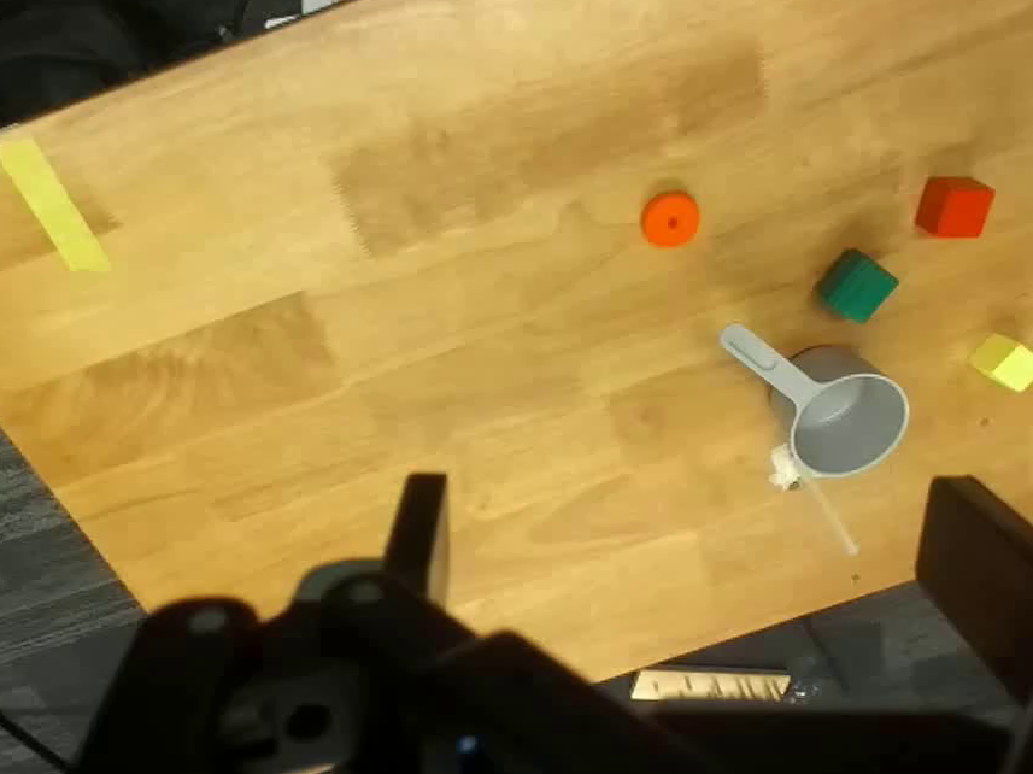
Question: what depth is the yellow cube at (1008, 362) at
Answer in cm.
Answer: 65.1 cm

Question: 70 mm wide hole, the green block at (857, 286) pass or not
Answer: Yes

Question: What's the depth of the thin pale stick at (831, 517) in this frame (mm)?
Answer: 699 mm

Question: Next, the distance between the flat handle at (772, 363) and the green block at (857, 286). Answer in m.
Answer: 0.078 m

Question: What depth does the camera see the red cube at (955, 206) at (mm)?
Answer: 576 mm

